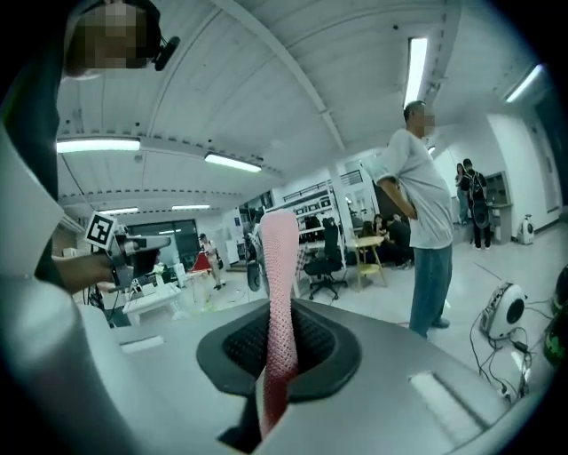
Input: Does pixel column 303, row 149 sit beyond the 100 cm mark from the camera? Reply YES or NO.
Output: YES
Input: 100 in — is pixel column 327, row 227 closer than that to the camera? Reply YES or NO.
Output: YES
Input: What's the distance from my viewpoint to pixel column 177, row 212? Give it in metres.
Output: 4.147 m
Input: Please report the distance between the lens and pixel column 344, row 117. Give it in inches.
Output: 74.9 in
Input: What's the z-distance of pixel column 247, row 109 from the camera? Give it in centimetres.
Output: 146.9 cm
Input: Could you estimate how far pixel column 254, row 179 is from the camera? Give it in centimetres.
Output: 380.2 cm
